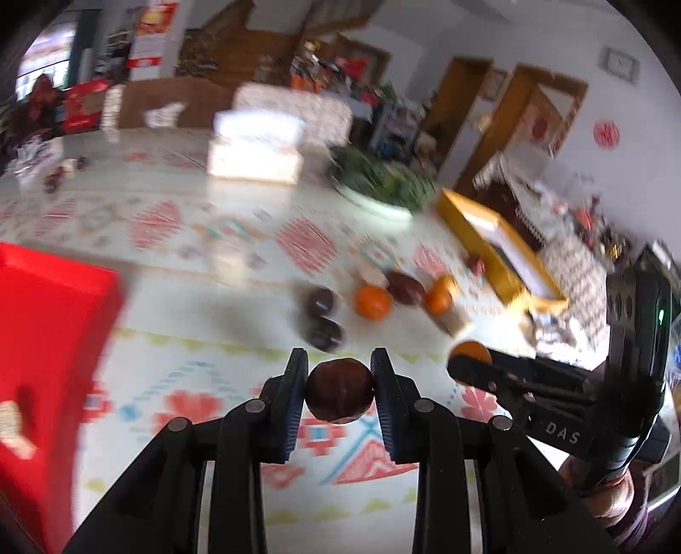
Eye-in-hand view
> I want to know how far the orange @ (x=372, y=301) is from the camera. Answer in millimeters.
230 millimeters
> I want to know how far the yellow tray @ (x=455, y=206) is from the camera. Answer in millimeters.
481 millimeters
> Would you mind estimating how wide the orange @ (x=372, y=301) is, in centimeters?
3.4 centimeters
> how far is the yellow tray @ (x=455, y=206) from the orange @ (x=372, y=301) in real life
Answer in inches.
14.5 inches
